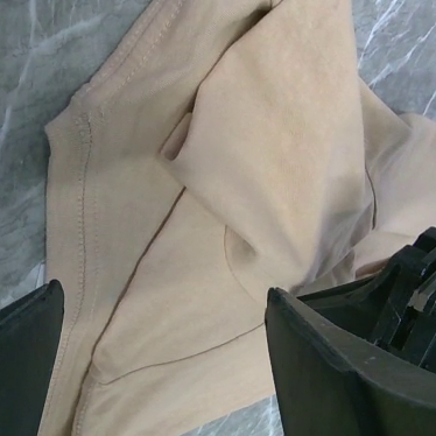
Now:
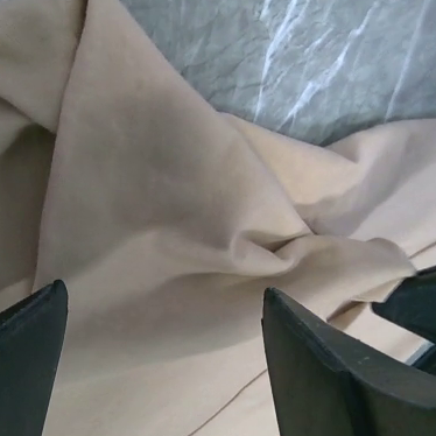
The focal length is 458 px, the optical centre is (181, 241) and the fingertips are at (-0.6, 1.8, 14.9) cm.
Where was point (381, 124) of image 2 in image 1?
[422, 115]
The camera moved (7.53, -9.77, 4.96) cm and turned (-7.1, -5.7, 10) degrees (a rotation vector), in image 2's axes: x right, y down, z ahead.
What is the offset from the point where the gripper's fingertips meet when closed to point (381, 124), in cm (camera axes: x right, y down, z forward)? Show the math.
Match in image 1: (422, 115)
Lens distortion: small
Corrected for the turn = (422, 115) rotated by (7.1, 5.7, -10) degrees = (463, -8)
Shift in y = -8 - 124 = -132 px
Pixels from centre = -8 - 241 = -249 px
Depth = (focal length * move down - pixels from centre * move ahead) / shift = (458 * (-9.77) - (-249) * 4.96) / (-132) = (-4474.66 - (-1235.04)) / (-132) = -3239.62 / (-132) = 24.5 cm
Right of the camera: about 10.8 cm
Down from the camera: about -6.4 cm
From the fingertips = (right, down, depth) - fingertips = (10.8, -6.4, 24.5) - (-0.6, 1.8, 14.9) = (11.4, -8.2, 9.6) cm
Between the fingers? no
